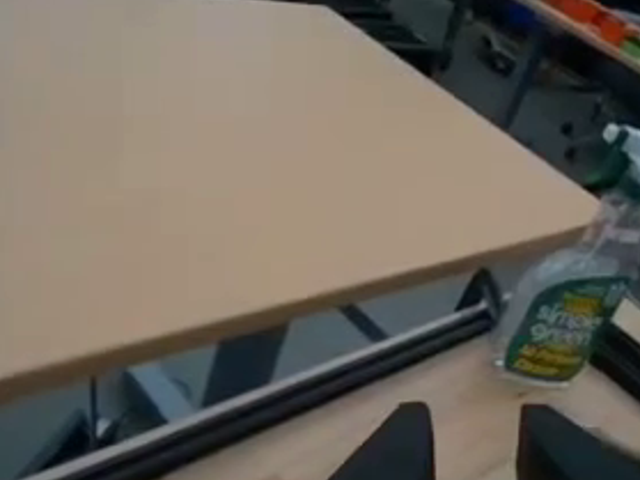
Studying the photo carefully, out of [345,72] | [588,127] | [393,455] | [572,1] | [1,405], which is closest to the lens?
[393,455]

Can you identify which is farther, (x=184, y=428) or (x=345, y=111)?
(x=345, y=111)

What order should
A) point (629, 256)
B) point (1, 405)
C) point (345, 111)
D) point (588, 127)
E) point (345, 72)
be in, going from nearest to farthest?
point (1, 405)
point (629, 256)
point (345, 111)
point (345, 72)
point (588, 127)

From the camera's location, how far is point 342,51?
4.353 feet

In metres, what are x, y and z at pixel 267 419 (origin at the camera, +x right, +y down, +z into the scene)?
(-0.042, 0.145, 0.602)

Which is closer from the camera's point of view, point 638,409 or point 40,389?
point 40,389

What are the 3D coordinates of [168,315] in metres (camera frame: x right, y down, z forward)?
(-0.122, 0.064, 0.630)

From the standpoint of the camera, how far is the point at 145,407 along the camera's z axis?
1.984 ft

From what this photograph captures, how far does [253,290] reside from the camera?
2.268 feet

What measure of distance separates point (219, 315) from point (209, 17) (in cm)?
74.3

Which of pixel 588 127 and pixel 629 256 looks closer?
pixel 629 256

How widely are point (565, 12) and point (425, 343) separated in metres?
2.652

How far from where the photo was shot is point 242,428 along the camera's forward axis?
1.925 ft

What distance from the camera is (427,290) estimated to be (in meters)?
0.822

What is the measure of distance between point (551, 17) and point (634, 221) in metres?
2.610

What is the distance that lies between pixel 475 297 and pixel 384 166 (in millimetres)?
239

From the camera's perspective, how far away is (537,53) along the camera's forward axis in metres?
3.441

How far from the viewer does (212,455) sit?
1.860 ft

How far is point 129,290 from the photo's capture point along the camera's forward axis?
2.114 feet

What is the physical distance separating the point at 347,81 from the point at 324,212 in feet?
1.411

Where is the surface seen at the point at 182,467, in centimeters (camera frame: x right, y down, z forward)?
(-10.0, 16.7, 55.0)

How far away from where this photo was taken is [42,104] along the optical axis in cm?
86.5

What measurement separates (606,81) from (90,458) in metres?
3.575
